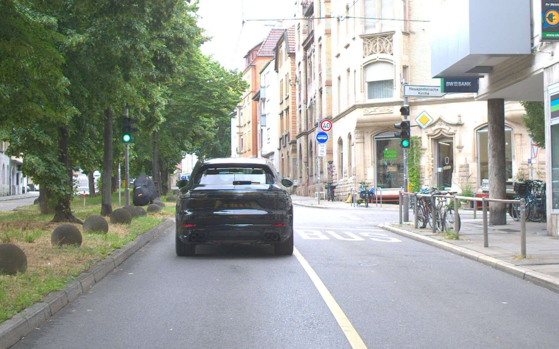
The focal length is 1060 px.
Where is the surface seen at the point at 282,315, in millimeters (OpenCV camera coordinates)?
(32, 1430, 10889)

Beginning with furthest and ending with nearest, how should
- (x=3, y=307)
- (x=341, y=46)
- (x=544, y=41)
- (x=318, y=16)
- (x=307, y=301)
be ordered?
(x=318, y=16), (x=341, y=46), (x=544, y=41), (x=307, y=301), (x=3, y=307)

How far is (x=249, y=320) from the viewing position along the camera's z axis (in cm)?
1040

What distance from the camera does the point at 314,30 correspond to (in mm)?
77321

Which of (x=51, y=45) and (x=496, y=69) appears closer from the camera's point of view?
(x=51, y=45)

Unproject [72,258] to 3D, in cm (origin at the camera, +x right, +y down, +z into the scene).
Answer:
(-294, 118, 1508)

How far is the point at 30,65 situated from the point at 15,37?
215 centimetres

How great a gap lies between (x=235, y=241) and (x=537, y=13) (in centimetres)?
994

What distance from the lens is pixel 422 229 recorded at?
85.8 ft

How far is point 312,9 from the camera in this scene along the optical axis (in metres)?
77.4

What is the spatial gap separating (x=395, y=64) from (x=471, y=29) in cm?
2863

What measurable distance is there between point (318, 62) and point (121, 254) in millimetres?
61284

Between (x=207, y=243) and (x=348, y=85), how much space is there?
4382 cm

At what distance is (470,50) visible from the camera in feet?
78.2

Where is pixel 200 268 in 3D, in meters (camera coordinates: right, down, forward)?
(-1.16, 1.38, 15.77)

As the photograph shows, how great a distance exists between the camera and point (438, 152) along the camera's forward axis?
156 feet

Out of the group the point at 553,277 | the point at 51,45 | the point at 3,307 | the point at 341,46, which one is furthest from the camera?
the point at 341,46

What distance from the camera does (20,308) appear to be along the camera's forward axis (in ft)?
32.7

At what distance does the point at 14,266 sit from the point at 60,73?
204 inches

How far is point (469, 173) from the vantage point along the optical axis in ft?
166

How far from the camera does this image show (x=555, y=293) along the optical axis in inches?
528

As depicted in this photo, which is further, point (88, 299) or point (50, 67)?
point (50, 67)

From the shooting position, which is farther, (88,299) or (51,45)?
(51,45)
